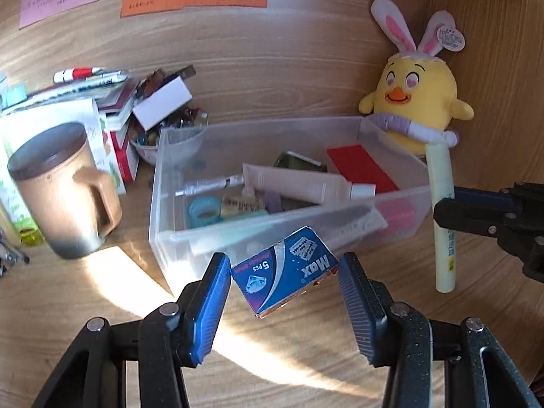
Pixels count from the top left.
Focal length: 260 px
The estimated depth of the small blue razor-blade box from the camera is 11.7 centimetres.
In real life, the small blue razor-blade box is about 4.7 centimetres long.
